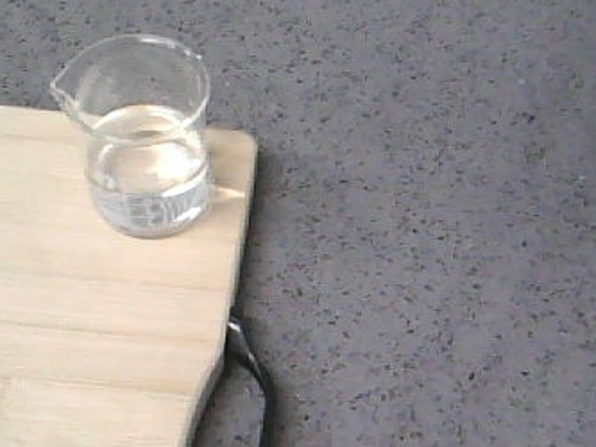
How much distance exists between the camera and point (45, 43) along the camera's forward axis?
40.9cm

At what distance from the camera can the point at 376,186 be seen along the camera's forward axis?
0.368 metres

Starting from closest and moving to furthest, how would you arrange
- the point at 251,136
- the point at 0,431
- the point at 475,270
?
the point at 0,431
the point at 475,270
the point at 251,136

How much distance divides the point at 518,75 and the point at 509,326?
0.137 m

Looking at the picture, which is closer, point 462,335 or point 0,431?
point 0,431

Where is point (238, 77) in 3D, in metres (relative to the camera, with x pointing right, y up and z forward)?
(-0.027, 0.067, 0.403)

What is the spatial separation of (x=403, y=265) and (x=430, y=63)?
0.384 ft

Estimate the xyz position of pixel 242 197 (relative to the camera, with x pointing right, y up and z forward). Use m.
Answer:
(-0.021, 0.010, 0.339)

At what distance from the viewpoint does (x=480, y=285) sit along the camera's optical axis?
34.1cm

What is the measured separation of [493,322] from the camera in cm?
33.2

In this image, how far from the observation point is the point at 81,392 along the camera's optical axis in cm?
29.1

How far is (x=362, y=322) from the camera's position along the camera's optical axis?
1.083 ft

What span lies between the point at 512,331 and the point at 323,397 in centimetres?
7.7

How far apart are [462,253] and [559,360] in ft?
0.182

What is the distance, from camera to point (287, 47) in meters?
0.416

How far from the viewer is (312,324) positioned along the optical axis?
32.9 cm

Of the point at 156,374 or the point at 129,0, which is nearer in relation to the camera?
the point at 156,374

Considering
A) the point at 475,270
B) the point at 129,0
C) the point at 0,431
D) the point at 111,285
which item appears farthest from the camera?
the point at 129,0

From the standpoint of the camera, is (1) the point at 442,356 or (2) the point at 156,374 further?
(1) the point at 442,356

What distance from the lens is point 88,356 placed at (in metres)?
0.298

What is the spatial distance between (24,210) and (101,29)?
0.400 feet

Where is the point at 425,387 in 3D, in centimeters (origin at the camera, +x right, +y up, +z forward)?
(4.6, -5.8, 31.6)

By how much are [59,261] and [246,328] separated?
7.1cm
